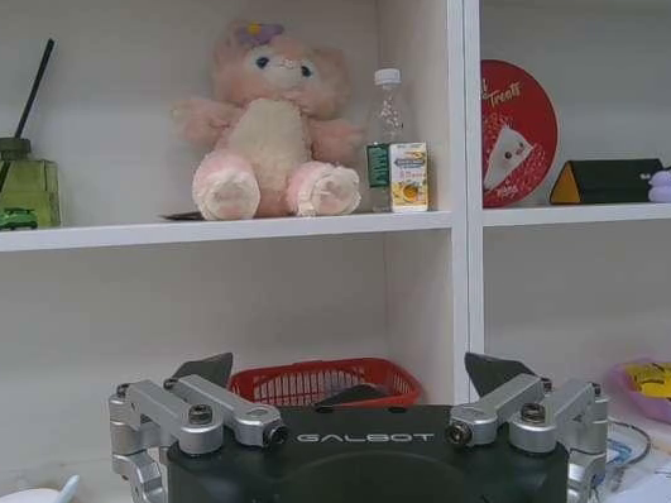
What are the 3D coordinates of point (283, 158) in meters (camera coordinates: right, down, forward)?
(-0.064, -0.114, 0.608)

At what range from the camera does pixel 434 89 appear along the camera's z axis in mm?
577

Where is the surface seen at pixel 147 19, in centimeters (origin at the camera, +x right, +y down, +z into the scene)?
(-26.3, -32.4, 68.2)

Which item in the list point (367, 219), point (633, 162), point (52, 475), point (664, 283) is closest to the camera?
point (367, 219)

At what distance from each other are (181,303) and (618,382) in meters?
0.748

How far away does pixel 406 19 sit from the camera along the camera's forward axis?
646mm

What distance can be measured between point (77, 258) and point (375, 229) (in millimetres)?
366

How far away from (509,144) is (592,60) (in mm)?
264

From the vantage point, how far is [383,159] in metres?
0.614

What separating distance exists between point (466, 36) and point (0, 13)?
23.61 inches

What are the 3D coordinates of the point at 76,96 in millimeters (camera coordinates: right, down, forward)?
(-357, -213, 671)

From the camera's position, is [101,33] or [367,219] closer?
[367,219]

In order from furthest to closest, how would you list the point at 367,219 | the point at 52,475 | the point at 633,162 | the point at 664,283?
the point at 664,283
the point at 633,162
the point at 52,475
the point at 367,219

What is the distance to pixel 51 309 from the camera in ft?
2.248

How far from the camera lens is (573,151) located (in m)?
0.853

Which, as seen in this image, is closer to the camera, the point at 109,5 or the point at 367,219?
the point at 367,219

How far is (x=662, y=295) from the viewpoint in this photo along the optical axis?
0.913 metres

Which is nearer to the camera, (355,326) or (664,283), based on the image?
(355,326)

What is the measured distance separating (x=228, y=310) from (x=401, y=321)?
0.258 metres

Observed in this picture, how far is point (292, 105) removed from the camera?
64.6cm

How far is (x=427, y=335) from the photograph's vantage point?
0.642m

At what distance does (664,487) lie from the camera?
589mm

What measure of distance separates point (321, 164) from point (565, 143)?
19.74 inches
